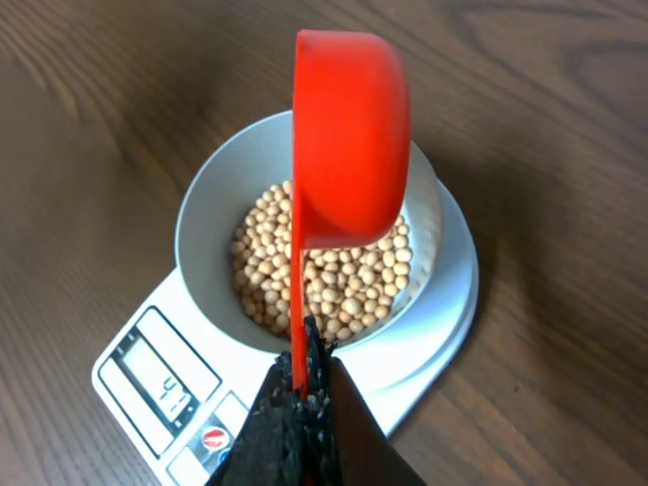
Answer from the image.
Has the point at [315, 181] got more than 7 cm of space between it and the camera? Yes.
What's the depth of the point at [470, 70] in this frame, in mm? 307 mm.
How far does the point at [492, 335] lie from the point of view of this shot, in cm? 23.9 cm.
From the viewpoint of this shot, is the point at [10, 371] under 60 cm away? Yes.
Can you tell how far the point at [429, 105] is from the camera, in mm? 302 mm.
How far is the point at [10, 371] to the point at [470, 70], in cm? 37.7 cm.
